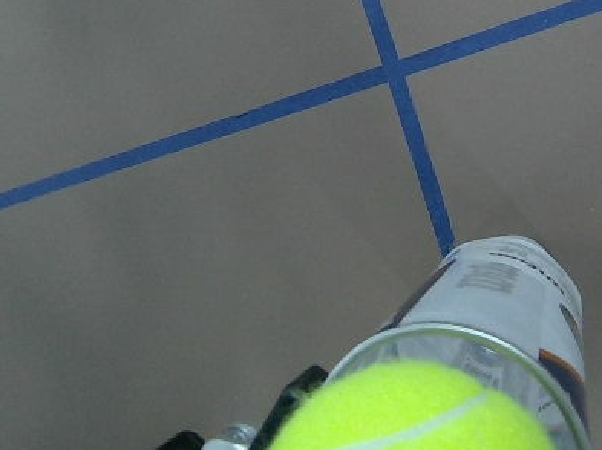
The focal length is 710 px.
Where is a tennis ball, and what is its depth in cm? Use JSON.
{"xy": [400, 426], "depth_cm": 14.2}
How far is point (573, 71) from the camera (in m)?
0.37
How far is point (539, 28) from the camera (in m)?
0.37
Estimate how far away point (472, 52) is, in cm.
38.3
